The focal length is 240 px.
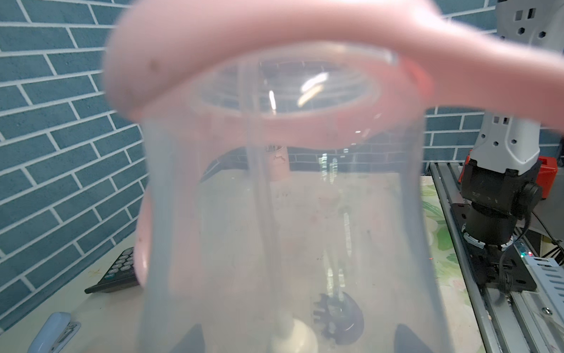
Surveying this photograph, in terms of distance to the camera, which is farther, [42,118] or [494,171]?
[42,118]

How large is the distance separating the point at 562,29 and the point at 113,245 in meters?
0.842

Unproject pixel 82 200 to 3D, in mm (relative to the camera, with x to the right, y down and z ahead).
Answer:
(-435, 50, 548)

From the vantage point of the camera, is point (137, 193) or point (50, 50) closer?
point (50, 50)

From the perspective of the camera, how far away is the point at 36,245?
0.480m

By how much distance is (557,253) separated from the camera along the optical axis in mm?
348

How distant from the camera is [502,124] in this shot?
0.299 m

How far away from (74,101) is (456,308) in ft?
2.571

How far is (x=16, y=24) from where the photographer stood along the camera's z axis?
1.526 ft

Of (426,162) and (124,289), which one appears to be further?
(426,162)

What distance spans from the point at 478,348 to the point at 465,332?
0.019 m

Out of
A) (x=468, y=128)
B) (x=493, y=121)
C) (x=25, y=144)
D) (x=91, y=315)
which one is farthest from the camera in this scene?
(x=468, y=128)

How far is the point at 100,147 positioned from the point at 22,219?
189mm

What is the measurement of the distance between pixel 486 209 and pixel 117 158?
2.551 feet

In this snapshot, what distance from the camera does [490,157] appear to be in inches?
12.55

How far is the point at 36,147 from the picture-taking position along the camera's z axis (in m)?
0.483

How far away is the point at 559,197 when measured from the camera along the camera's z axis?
1.509 feet

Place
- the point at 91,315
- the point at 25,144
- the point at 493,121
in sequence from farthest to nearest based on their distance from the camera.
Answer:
the point at 25,144
the point at 91,315
the point at 493,121

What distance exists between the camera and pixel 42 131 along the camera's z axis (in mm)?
490

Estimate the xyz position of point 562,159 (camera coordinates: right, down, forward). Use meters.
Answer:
(0.682, -0.040, 0.541)

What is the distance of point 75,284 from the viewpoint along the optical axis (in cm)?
48.1

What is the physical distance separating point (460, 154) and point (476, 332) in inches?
19.50

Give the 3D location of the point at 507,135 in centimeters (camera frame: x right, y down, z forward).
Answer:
(29.5, -4.9, 29.7)
